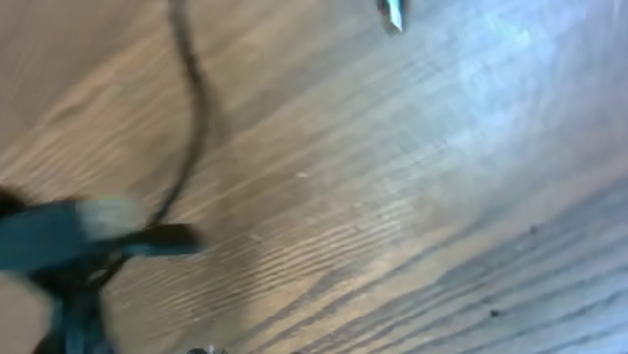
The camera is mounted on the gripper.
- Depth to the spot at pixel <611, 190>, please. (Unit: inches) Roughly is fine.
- 7 in
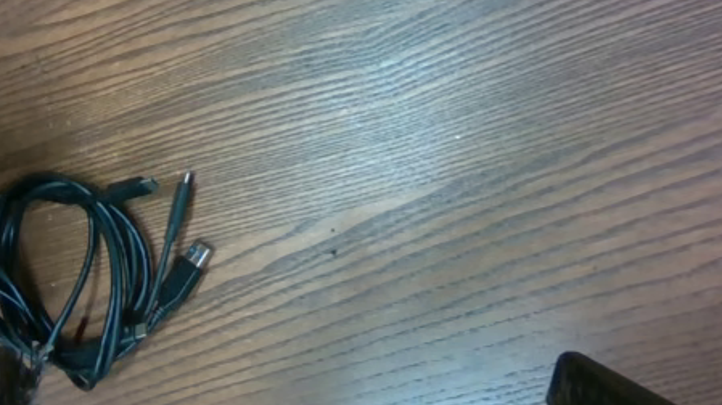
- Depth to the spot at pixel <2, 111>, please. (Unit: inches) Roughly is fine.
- 12 in
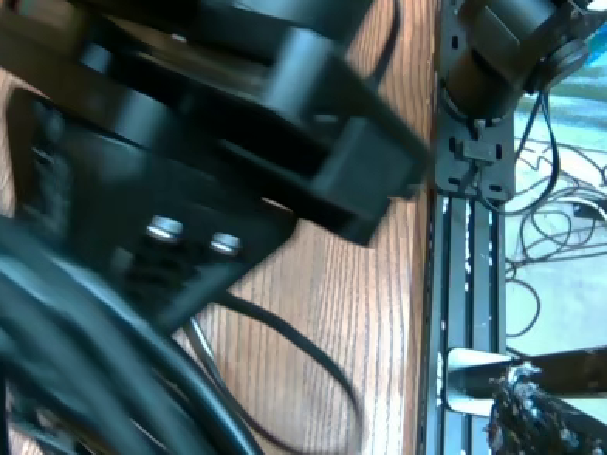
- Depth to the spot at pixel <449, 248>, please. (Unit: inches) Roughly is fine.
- 17 in
